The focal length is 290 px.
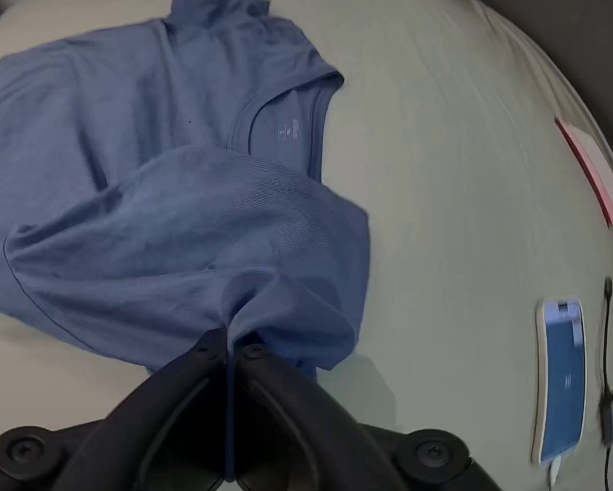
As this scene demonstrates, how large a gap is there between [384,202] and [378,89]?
0.539 feet

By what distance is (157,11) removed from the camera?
37.7 cm

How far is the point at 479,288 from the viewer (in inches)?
8.73

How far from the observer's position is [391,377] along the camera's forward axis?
18.8 centimetres

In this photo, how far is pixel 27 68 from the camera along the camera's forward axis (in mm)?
265

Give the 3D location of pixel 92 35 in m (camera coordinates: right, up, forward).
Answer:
(-0.349, 0.361, 0.312)

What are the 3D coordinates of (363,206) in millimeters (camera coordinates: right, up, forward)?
(47, 31, 237)

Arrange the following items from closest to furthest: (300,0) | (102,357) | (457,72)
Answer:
(102,357) → (457,72) → (300,0)

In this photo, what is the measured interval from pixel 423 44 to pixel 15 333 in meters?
0.654

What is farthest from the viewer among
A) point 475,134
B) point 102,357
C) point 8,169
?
point 475,134

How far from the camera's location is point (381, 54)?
356 millimetres

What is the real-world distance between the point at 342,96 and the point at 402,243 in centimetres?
17.7

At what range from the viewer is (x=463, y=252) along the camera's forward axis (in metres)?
0.233

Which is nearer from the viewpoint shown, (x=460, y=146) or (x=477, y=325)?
(x=477, y=325)

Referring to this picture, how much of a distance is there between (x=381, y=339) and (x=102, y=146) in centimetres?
29.5

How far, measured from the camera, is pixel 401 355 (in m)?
0.194

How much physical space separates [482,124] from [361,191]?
0.227 m

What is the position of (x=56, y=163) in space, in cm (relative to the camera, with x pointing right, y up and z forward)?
(-24.2, 7.7, 20.4)

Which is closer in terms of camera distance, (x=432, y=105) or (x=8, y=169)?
(x=8, y=169)

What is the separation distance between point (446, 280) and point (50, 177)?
0.366 metres

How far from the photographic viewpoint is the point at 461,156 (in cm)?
28.3

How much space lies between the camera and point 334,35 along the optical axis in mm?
366

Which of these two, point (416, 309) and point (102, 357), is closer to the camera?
point (102, 357)
